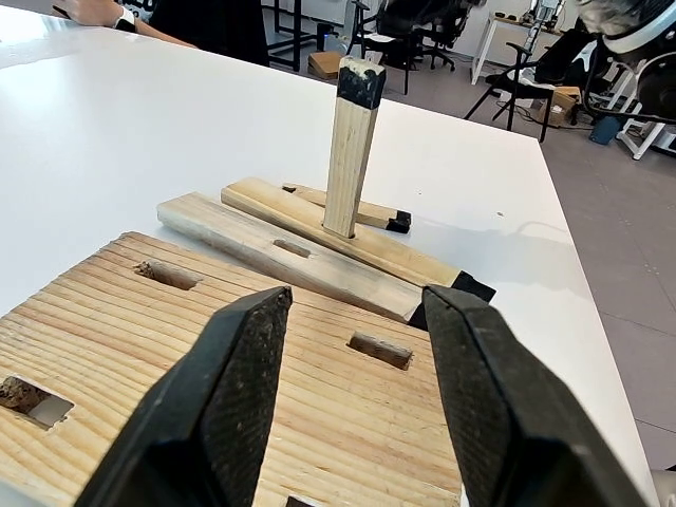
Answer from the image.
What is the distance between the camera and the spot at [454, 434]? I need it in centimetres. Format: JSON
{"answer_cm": 7.6}
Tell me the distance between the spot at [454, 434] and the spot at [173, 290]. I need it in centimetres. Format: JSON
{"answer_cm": 17.7}
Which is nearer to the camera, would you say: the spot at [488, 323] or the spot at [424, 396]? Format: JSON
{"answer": "spot at [488, 323]"}
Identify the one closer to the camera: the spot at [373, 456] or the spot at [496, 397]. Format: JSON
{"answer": "spot at [496, 397]"}
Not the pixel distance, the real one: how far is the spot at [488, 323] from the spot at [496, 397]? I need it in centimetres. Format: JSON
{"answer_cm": 1.7}
